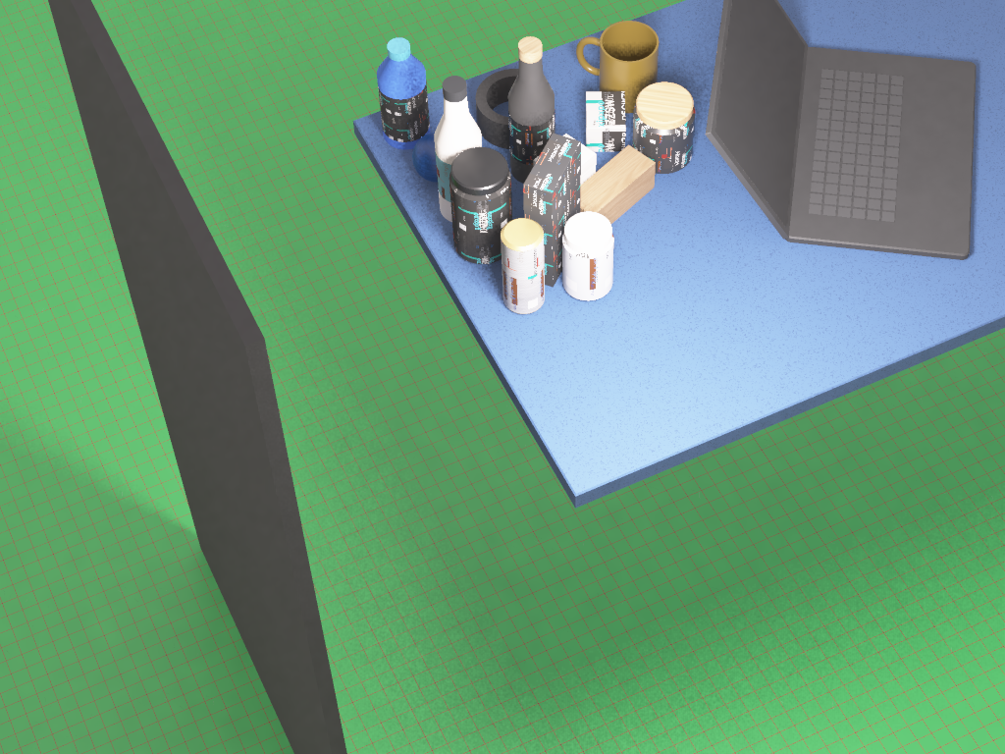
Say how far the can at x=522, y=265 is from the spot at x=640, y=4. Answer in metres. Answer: 1.79 meters
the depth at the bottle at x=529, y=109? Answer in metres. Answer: 2.66 meters
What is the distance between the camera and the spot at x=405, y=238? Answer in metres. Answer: 3.87 meters
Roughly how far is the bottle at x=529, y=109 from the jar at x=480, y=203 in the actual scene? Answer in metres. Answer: 0.16 meters
